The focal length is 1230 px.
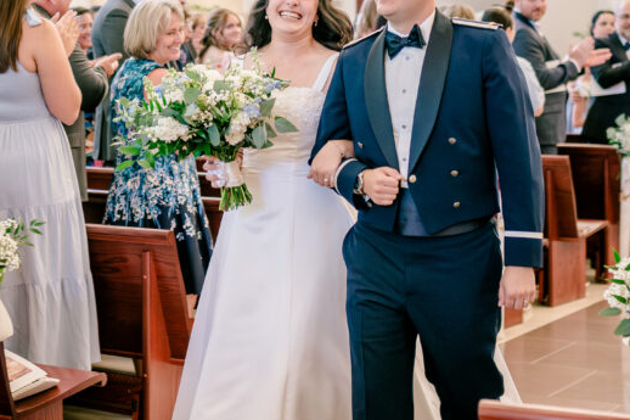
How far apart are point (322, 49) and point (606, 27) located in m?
5.95

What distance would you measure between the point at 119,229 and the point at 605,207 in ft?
16.8

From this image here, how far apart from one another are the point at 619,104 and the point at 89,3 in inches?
303

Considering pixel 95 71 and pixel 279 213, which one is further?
pixel 95 71

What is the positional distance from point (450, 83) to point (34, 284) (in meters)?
1.93

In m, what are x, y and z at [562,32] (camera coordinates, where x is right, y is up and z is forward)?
(4.36, 3.14, 21.89)

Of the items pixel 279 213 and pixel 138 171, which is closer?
pixel 279 213

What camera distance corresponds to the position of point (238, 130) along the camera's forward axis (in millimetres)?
3643

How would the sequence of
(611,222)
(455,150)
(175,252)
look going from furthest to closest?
1. (611,222)
2. (175,252)
3. (455,150)

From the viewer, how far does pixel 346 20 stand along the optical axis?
13.4 feet

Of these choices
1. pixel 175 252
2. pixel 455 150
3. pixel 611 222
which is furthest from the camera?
pixel 611 222

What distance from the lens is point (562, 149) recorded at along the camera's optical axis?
8.89 m

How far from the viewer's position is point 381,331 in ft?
11.3

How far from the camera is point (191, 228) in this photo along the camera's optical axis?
5.11 meters

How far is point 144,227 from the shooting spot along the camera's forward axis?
508 centimetres

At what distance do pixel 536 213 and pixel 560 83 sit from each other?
16.6 feet

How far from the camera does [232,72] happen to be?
3670 millimetres

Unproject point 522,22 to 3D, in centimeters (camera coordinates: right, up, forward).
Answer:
(142, 128, 848)

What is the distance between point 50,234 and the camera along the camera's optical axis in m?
4.55

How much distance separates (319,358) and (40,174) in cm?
139

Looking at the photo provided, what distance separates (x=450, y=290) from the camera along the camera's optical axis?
3.34 m

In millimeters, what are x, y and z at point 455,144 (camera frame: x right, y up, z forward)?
(378, 177, 3331)

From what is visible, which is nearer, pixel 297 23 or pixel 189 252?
pixel 297 23
